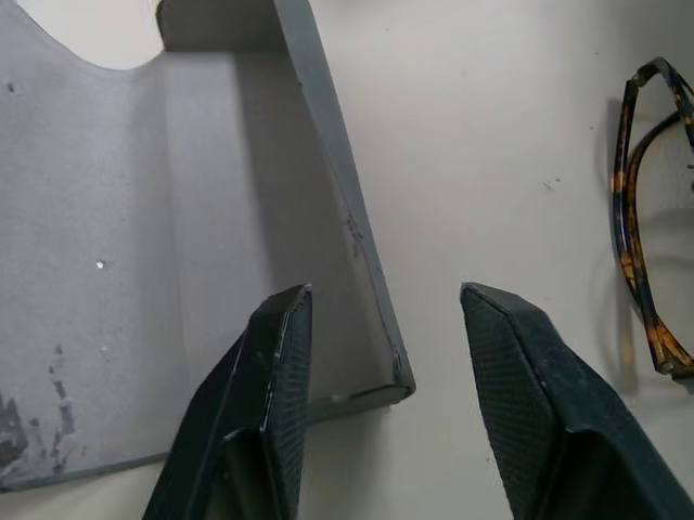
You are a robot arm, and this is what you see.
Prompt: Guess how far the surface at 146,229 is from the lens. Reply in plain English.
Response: Roughly 0.137 metres from the viewpoint.

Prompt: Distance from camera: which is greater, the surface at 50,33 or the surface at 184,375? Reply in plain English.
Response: I'd go with the surface at 50,33.

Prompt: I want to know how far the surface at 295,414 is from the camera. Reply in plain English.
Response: Maybe 0.076 metres.

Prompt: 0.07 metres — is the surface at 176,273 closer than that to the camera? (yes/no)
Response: No

